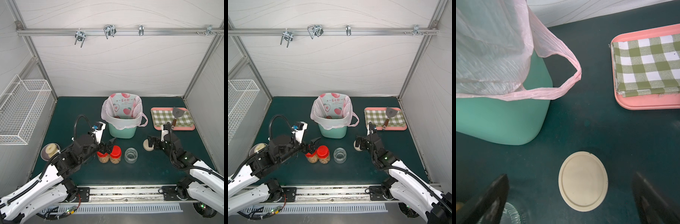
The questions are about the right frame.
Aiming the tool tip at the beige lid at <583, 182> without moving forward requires 2.2cm right and 10.1cm down.
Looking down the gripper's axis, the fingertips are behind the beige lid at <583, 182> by 7.0cm.
